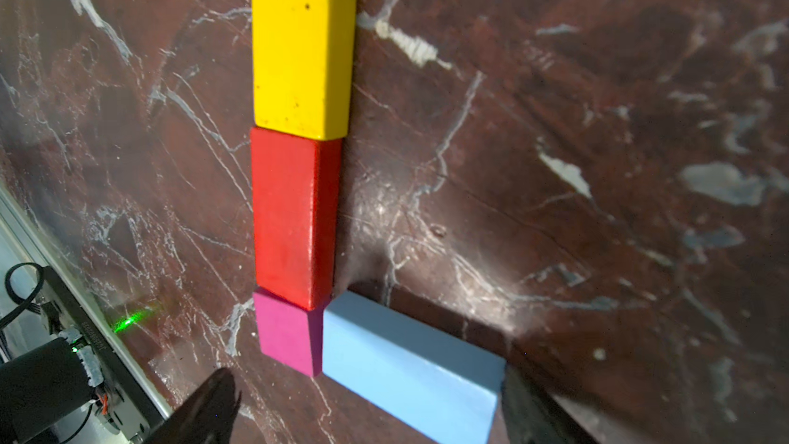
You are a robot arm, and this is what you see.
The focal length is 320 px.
Measured side to side, is the light-blue block larger than 60 mm? Answer yes or no. no
What's the distance to the light-blue block from the camera position? Answer in a sentence. Looking through the camera, the light-blue block is about 102 mm away.
how long the light-blue block is? Answer in a sentence. The span of the light-blue block along its longest direction is 59 mm.
